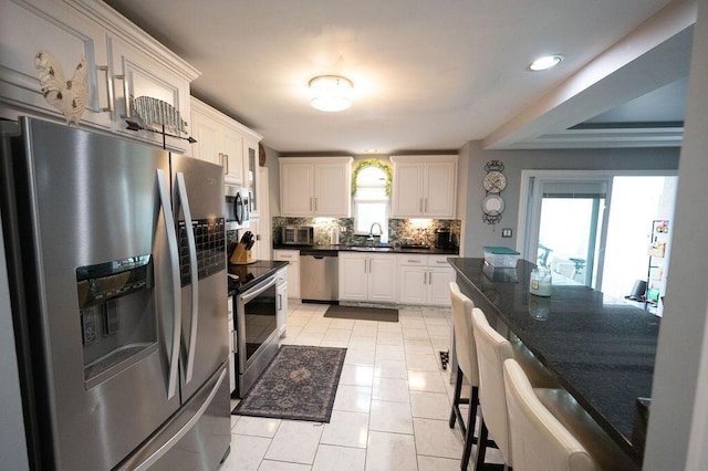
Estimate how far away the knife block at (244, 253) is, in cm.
296.7
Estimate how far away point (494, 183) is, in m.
3.793
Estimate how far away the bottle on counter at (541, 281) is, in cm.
172.3
